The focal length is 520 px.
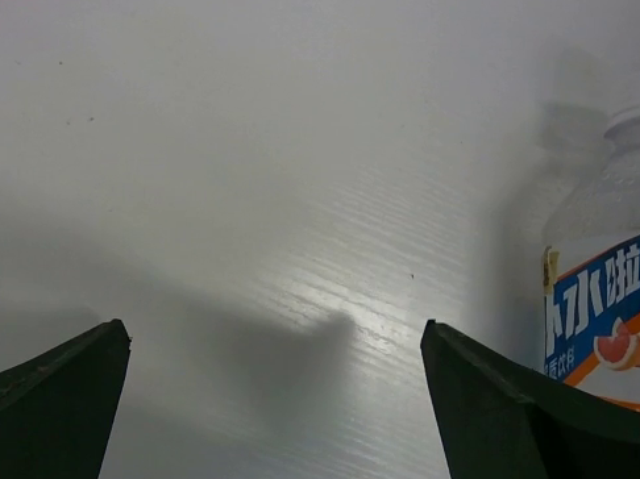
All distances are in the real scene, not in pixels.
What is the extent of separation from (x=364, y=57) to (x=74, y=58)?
0.102 meters

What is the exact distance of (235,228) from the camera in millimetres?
177

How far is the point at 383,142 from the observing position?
19.5 cm

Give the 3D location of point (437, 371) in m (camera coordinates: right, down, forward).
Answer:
(0.031, 0.035, 0.136)

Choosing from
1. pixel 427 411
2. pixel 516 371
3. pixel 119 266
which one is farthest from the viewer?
pixel 427 411

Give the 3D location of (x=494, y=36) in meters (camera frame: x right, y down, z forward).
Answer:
(0.069, -0.081, 0.212)

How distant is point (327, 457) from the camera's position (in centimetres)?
17.6

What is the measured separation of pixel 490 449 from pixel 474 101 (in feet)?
0.475

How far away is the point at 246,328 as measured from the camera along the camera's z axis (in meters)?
0.174

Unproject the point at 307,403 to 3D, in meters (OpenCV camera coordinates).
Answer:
(-0.004, 0.057, 0.176)

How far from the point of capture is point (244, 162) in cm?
18.1

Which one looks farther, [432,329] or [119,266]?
[119,266]

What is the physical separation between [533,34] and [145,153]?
0.161 metres

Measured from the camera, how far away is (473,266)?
0.198m

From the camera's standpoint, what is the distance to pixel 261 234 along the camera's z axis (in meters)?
0.179

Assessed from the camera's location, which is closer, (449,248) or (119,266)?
(119,266)

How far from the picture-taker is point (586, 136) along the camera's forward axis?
218 mm

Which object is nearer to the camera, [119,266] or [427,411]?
[119,266]

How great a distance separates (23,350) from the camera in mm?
156

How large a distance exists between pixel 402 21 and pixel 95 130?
0.395ft

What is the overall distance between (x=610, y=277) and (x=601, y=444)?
0.365 ft

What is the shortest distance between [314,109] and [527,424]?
135mm

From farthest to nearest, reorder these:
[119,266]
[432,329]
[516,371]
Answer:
[119,266] → [432,329] → [516,371]
